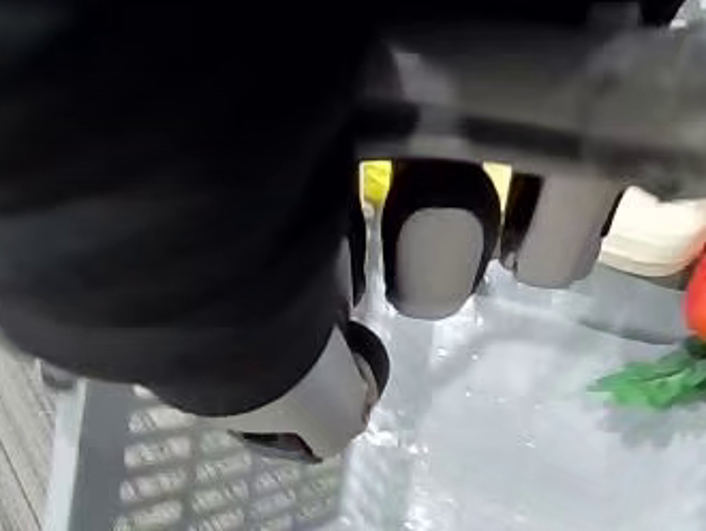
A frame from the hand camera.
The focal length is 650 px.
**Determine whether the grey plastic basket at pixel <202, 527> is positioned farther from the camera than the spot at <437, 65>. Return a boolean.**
true

